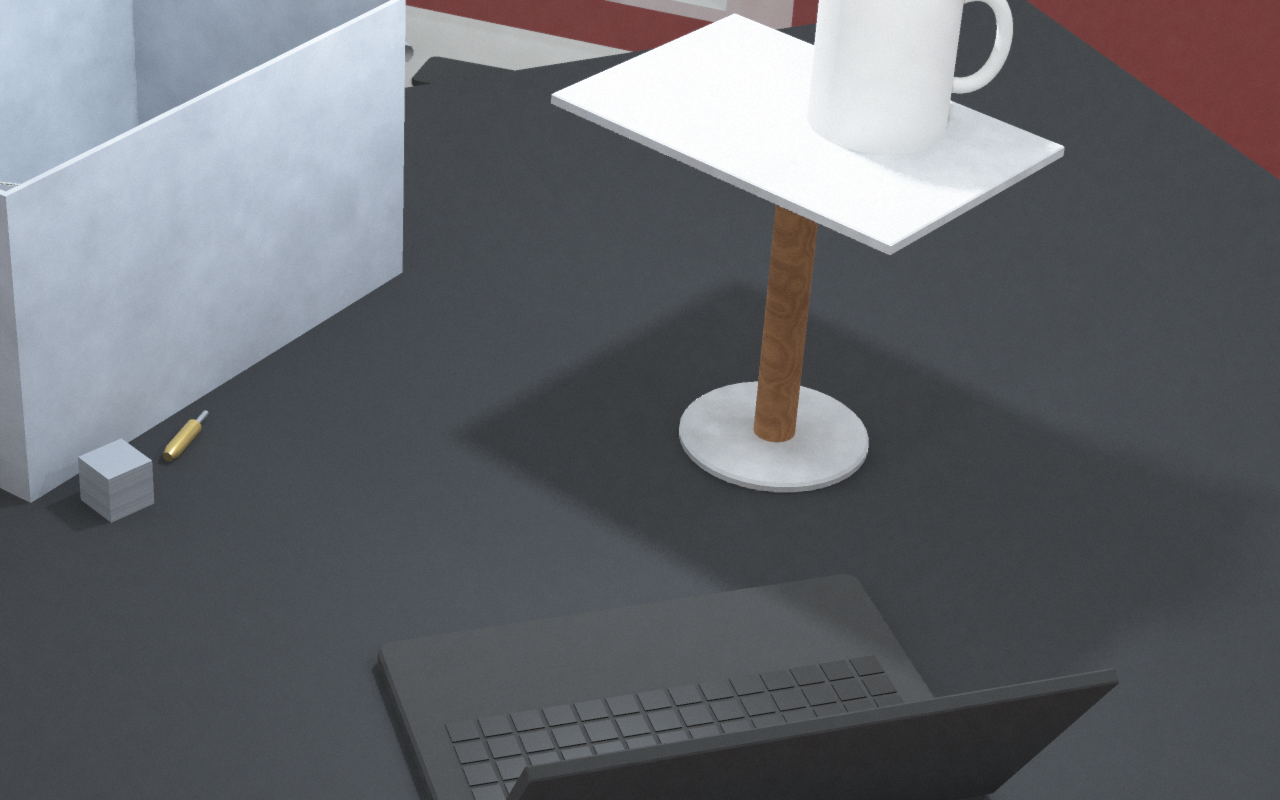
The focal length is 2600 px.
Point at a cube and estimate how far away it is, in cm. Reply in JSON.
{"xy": [116, 480], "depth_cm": 162.4}
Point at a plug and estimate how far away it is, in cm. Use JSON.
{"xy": [184, 437], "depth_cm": 170.5}
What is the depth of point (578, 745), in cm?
146.4
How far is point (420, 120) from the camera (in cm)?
213.2
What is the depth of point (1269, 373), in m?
1.87
